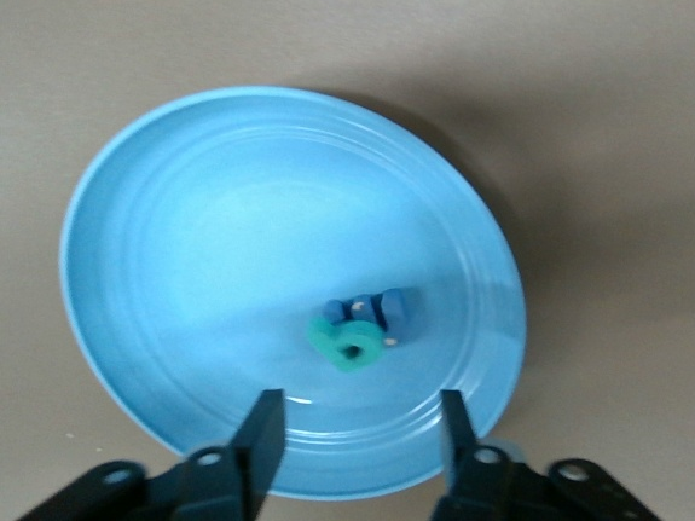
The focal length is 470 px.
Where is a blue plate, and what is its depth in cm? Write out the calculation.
Pixel: (181, 243)
Edges: (74, 196), (514, 386)
Apparent size = sqrt((514 - 74)^2 + (386 - 196)^2) = 479 px
Actual size ≈ 19.2 cm
Depth = focal length * actual size / apparent size = 470 * 19.2 / 479 = 18.8 cm
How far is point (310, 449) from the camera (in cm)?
23.6
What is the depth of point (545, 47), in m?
0.17
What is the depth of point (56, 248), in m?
0.22
